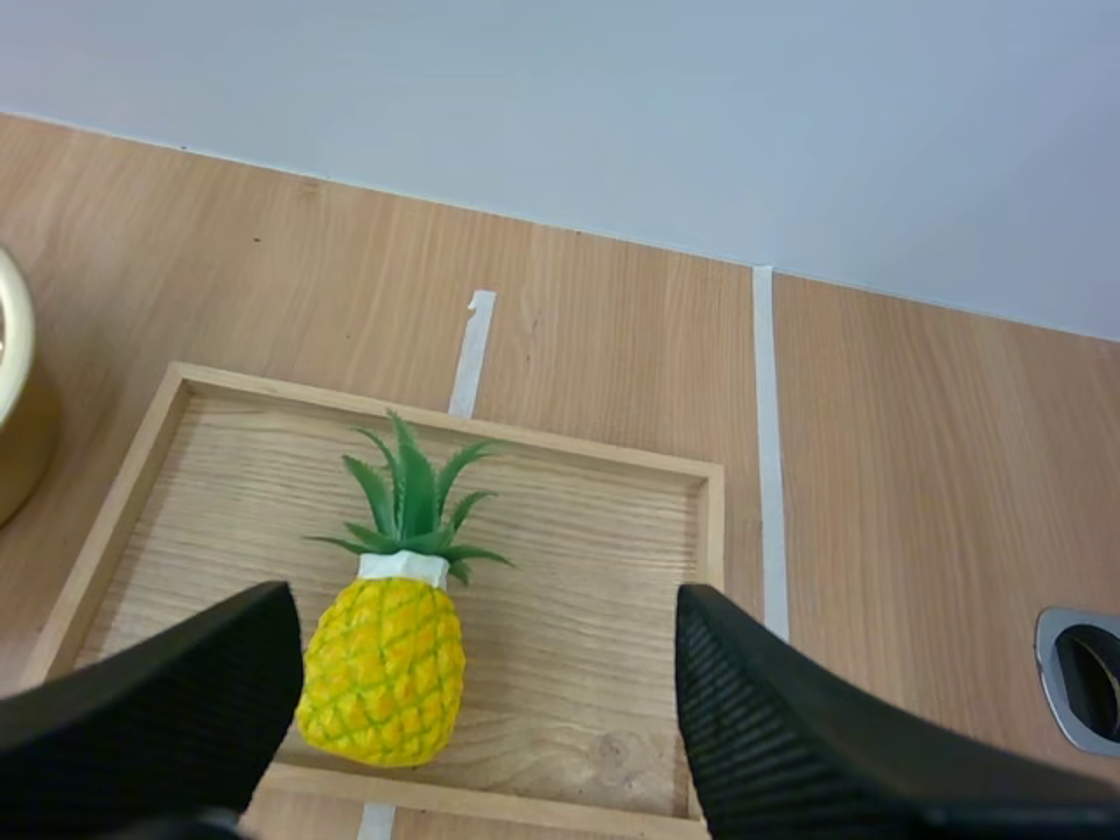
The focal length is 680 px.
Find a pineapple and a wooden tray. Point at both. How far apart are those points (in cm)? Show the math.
Pineapple: pixel (387, 664), depth ≈ 22.4 cm
Wooden tray: pixel (566, 742), depth ≈ 27.6 cm
Offset across the image ≈ 7.8 cm
Depth offset = 27.6 - 22.4 = 5.2 cm
Distance = sqrt(offset across the image^2 + depth offset^2) = sqrt(7.8^2 + 5.2^2) = 9.4 cm
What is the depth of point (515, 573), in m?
0.305
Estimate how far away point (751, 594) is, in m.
0.327
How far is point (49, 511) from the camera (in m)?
0.291
